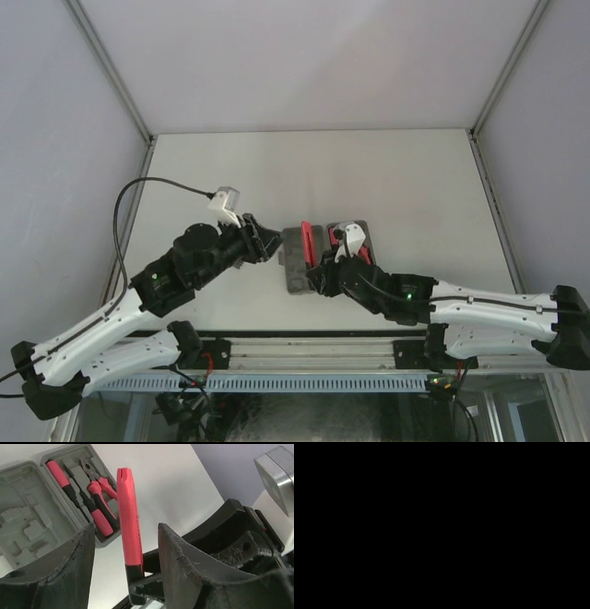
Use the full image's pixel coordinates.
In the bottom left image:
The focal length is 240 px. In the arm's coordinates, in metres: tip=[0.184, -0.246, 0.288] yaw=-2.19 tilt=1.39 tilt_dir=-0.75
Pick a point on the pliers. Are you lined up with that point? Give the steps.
Pliers: pixel (96, 482)
Going straight down, the gripper lands at: (27, 583)
Error right in the picture ≈ 0.092 m
Error up in the picture ≈ 0.197 m
Picture right, in the arm's axes = (cos(yaw), sin(yaw)) = (cos(-2.19), sin(-2.19)) = (-0.580, -0.814)
Picture up, in the arm's axes = (-sin(yaw), cos(yaw)) = (0.814, -0.580)
Move = error right · picture right + error up · picture up = 0.092 · (-0.580, -0.814) + 0.197 · (0.814, -0.580) = (0.107, -0.189) m
New position = tip + move = (0.184, -0.246) + (0.107, -0.189) = (0.291, -0.435) m
Distance to move = √(0.107² + (-0.189)²) = 0.217 m
Lined up (within 0.02 m)? 0.217 ≥ 0.02, so no
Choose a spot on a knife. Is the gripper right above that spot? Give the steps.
Knife: pixel (129, 519)
Going straight down, the gripper lands at: (27, 583)
Error right in the picture ≈ 0.019 m
Error up in the picture ≈ 0.021 m
Picture right, in the arm's axes = (cos(yaw), sin(yaw)) = (cos(-2.19), sin(-2.19)) = (-0.580, -0.814)
Picture up, in the arm's axes = (-sin(yaw), cos(yaw)) = (0.814, -0.580)
Move = error right · picture right + error up · picture up = 0.019 · (-0.580, -0.814) + 0.021 · (0.814, -0.580) = (0.006, -0.028) m
New position = tip + move = (0.184, -0.246) + (0.006, -0.028) = (0.190, -0.274) m
Distance to move = √(0.006² + (-0.028)²) = 0.029 m
Lined up (within 0.02 m)? 0.029 ≥ 0.02, so no
